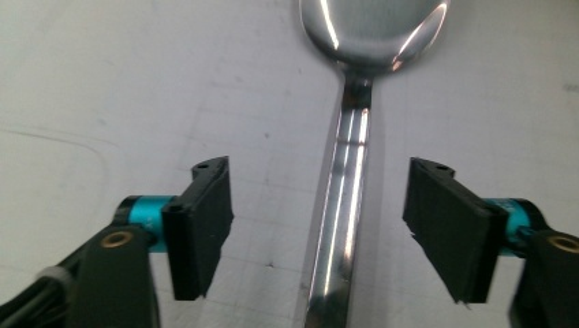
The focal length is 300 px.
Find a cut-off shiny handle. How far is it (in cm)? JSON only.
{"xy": [328, 298], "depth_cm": 13.1}
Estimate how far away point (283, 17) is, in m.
0.211
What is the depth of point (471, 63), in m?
0.190
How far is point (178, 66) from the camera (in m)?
0.193
